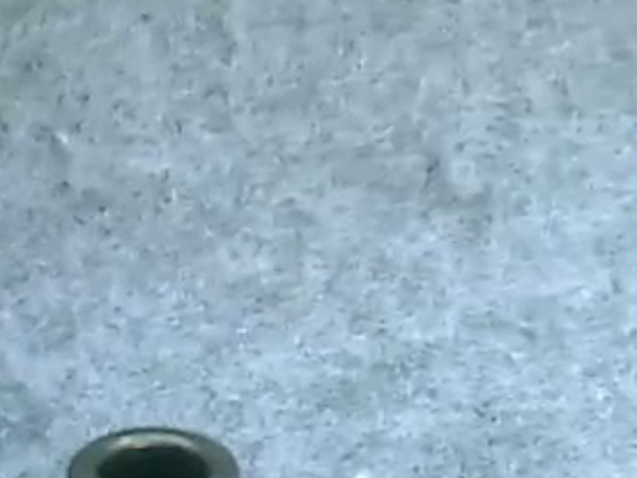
By my estimate, the surface at (534, 350) is 20.7 cm from the camera.
The estimated depth of the surface at (334, 403) from the camera is 20.2 cm.
In this image, the depth of the surface at (288, 412) is roughly 20.1 cm.
The surface at (67, 267) appears at a camera distance of 20.6 cm.
In camera coordinates, the surface at (341, 150) has a depth of 21.7 cm.
The distance from the camera to the surface at (626, 417) is 20.5 cm.
By my estimate, the surface at (415, 31) is 22.5 cm from the camera.
